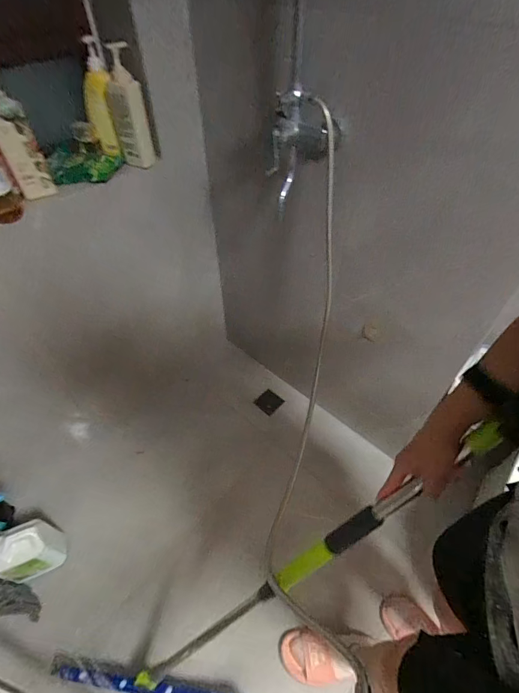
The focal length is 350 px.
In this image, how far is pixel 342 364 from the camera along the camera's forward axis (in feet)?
3.960

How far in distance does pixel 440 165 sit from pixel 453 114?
123mm

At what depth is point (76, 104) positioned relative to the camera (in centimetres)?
92.2

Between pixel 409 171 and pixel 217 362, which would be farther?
pixel 217 362

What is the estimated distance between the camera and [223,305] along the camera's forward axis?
1540mm

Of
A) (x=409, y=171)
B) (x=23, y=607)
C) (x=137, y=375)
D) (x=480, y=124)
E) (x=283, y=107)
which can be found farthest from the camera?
(x=137, y=375)

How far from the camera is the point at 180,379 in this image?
1.584 metres

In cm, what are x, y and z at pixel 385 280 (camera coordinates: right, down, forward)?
(32.0, -16.6, 88.4)

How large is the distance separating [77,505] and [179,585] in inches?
18.06

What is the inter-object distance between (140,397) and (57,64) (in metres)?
1.124

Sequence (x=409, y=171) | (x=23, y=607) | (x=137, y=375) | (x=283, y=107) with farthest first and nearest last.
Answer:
(x=137, y=375)
(x=23, y=607)
(x=283, y=107)
(x=409, y=171)

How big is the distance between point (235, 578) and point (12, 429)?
928 mm

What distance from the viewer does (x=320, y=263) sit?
1.219m

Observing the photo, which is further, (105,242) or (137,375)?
(137,375)

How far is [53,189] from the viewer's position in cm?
86.9

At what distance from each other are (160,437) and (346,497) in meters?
0.796

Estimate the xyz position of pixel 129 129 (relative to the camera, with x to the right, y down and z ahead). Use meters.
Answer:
(-0.339, -0.566, 0.911)

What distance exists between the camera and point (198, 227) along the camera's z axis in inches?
48.81

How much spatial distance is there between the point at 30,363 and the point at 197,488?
761 mm

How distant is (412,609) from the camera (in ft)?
3.401

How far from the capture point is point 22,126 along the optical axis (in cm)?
75.5

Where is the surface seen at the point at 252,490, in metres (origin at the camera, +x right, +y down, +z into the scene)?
(-0.028, 0.579, 1.406)

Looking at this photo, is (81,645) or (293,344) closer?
(81,645)
